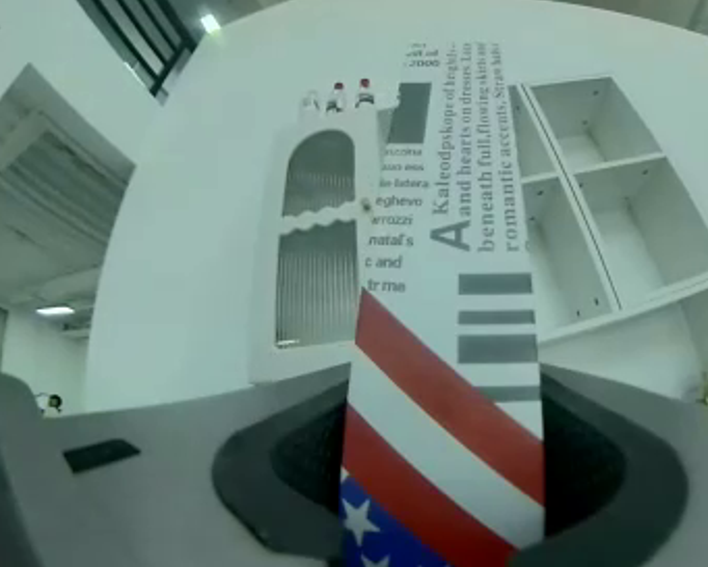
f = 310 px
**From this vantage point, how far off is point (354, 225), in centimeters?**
65.8

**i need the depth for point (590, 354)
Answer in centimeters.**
63.2

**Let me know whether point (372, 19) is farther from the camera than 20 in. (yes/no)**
Yes

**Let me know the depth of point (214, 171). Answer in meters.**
1.290

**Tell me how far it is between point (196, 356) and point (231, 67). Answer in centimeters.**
164.7

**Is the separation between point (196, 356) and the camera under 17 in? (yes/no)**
No

